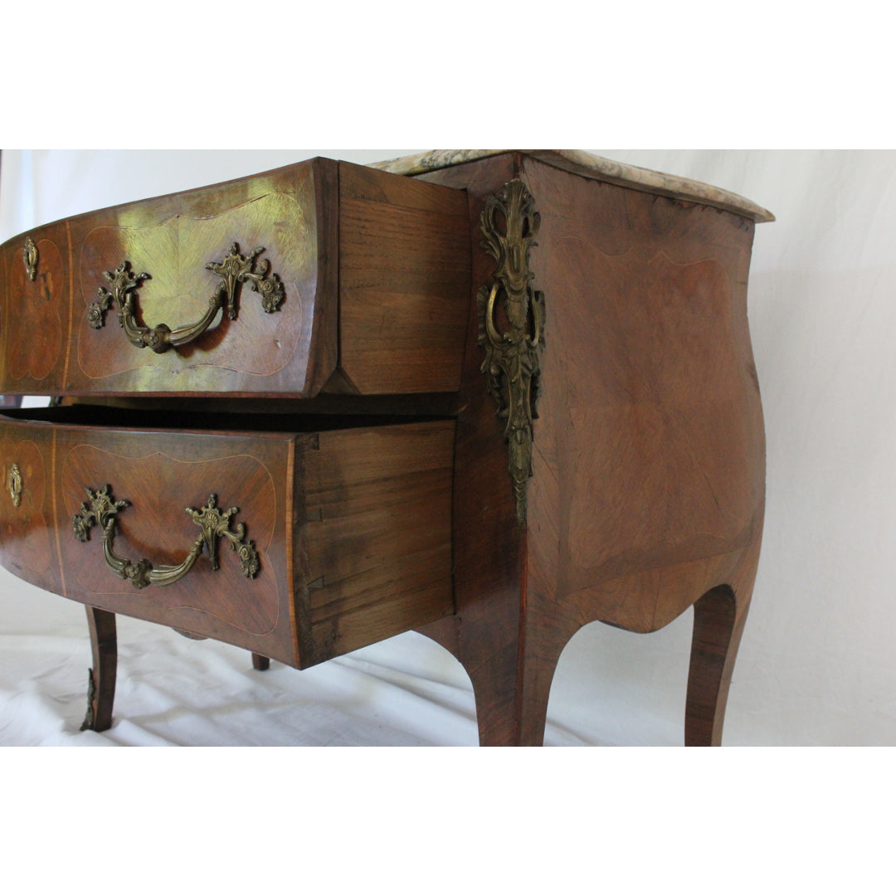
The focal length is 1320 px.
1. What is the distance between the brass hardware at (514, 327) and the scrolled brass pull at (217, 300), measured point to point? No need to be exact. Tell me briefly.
Around 1 ft, point to point.
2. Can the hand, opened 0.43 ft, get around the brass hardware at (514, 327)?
yes
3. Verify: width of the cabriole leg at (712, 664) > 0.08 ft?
yes
